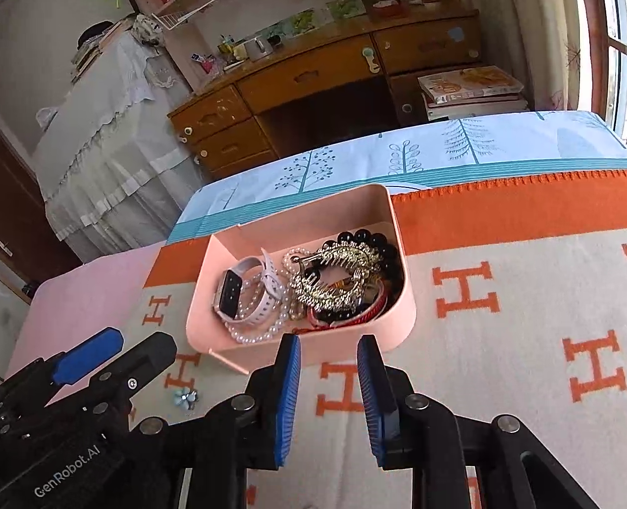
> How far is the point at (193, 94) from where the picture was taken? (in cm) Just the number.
108.9
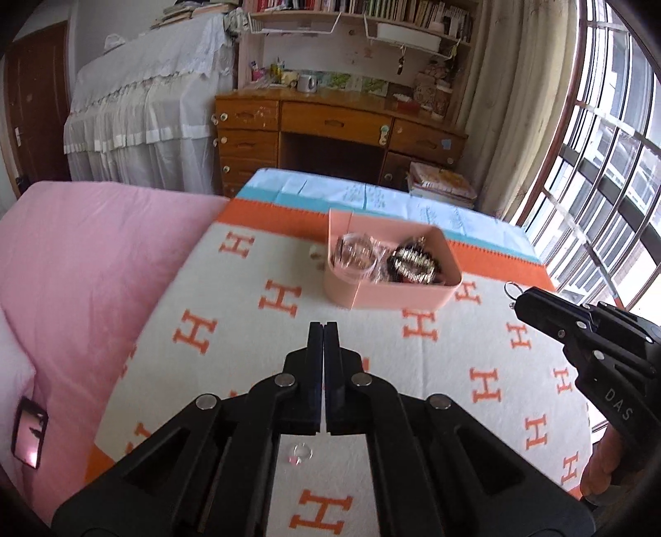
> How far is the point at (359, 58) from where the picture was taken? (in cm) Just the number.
116.0
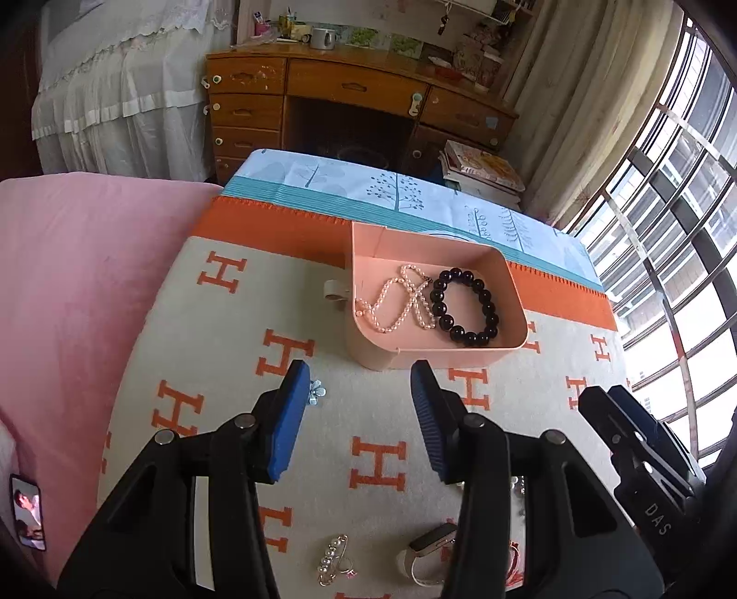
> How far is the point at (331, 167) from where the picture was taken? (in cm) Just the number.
40.9
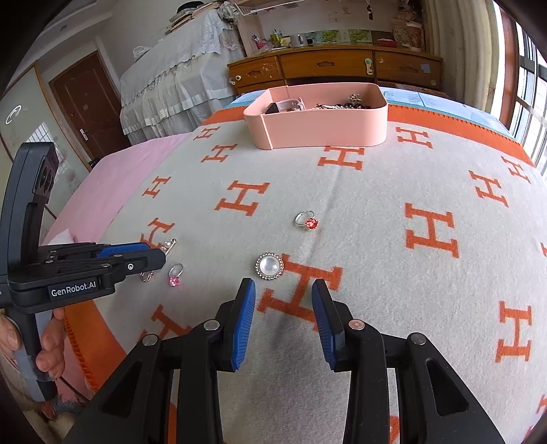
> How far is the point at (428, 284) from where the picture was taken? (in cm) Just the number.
11.0
